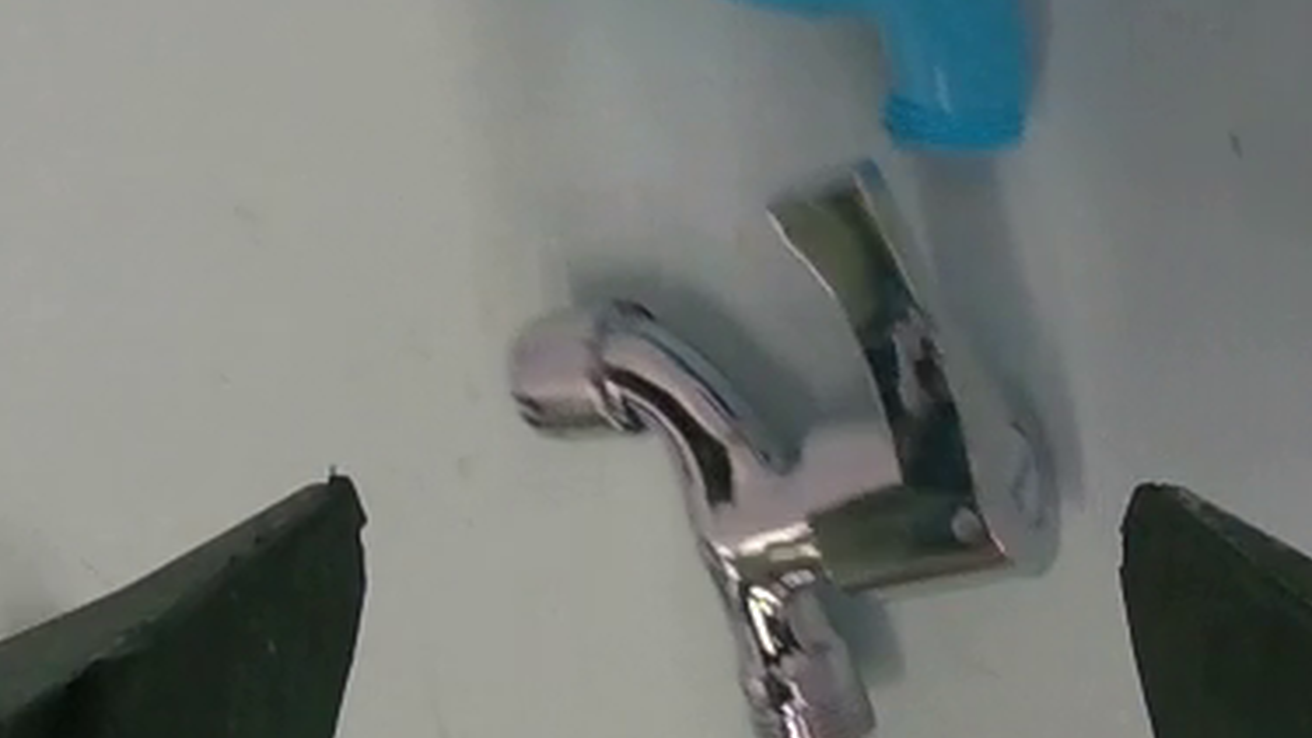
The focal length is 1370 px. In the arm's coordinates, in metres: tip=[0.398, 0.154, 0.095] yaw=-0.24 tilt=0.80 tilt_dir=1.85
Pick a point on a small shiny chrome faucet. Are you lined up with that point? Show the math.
Small shiny chrome faucet: pixel (904, 494)
Spot straight below the gripper: (909, 406)
Error right in the image: about -0.001 m
Error up in the image: about -0.014 m
Image right, in the arm's axes = (cos(yaw), sin(yaw)) = (cos(-0.24), sin(-0.24)) = (0.971, -0.238)
Image up, in the arm's axes = (-sin(yaw), cos(yaw)) = (0.238, 0.971)
Move = error right * image right + error up * image up = -0.001 * (0.971, -0.238) + (-0.014) * (0.238, 0.971) = (-0.004, -0.013) m
Target = tip + move = (0.398, 0.154) + (-0.004, -0.013) = (0.394, 0.141) m
Distance to move = sqrt((-0.004)^2 + (-0.013)^2) = 0.014 m
Lined up (within 0.02 m)? 0.014 < 0.02, so yes
